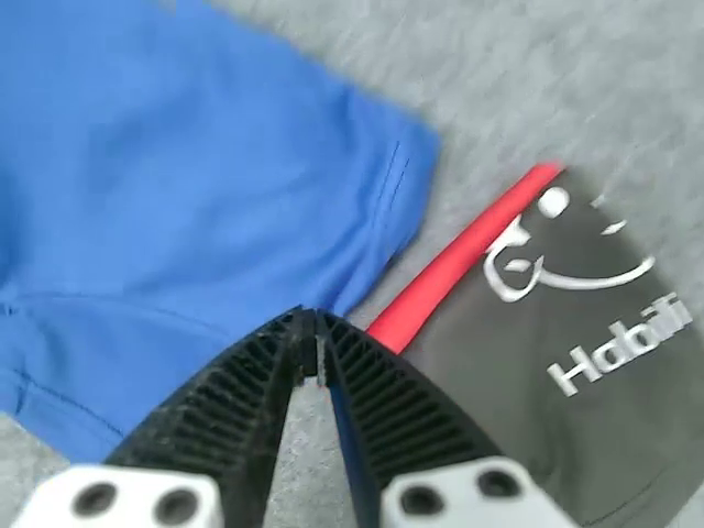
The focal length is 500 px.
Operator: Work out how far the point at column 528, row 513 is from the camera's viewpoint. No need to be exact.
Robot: 7 cm
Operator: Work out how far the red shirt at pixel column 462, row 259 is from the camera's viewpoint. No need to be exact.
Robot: 23 cm
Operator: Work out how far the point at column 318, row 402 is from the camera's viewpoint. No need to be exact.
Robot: 26 cm
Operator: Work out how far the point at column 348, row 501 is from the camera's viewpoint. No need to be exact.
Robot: 28 cm
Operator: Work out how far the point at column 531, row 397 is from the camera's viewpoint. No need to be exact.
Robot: 23 cm
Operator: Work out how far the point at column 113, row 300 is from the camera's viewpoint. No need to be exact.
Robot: 24 cm
